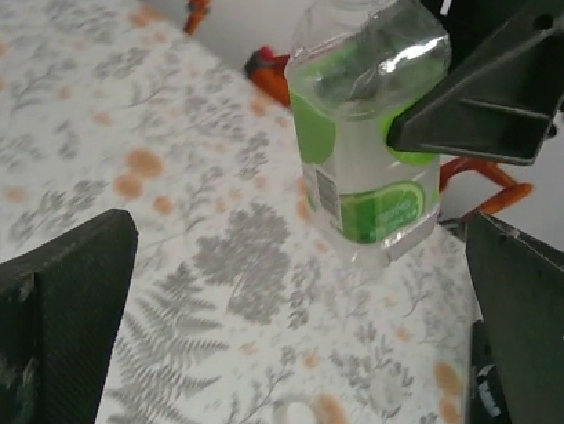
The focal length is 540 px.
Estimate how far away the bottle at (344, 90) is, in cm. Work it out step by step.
Real span ~ 5.2 cm
Opposite edges: (289, 86), (421, 96)
Apparent span = sqrt((421 - 289)**2 + (96 - 86)**2) = 132 px
Depth = focal length * real span / apparent span = 540 * 5.2 / 132 = 21.3 cm
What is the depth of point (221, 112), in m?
0.697
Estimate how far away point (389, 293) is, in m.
0.637
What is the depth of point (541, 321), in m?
0.102
